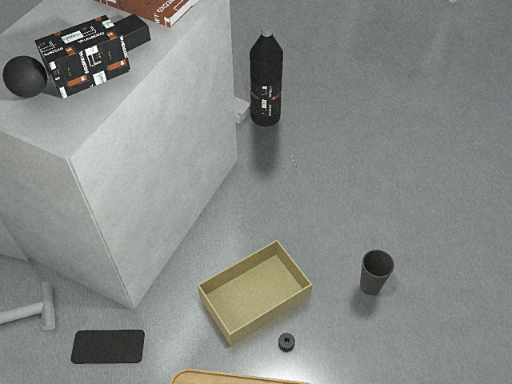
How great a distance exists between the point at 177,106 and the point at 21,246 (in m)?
0.536

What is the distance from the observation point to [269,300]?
126.0 cm

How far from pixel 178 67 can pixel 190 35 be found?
63mm

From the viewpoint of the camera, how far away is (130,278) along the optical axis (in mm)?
1174

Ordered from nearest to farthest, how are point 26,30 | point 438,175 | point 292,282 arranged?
point 26,30 → point 292,282 → point 438,175

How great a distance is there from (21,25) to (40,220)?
1.226 ft

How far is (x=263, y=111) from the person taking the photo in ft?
5.056

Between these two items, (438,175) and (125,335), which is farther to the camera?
(438,175)

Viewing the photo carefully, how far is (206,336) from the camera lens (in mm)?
1212

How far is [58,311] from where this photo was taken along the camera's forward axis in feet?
4.097

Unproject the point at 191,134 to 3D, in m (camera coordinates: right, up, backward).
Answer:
(-0.139, 0.125, -1.183)

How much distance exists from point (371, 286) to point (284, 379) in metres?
0.281

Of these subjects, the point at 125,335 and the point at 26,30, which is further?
the point at 125,335

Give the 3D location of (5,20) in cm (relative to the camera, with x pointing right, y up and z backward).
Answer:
(-86.9, 59.5, -189.5)

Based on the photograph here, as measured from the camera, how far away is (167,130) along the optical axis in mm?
1076

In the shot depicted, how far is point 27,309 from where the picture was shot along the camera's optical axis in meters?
1.225

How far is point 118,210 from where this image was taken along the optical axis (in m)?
1.013

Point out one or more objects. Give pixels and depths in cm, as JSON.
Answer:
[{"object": "box", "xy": [84, 55], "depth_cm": 86.6}]
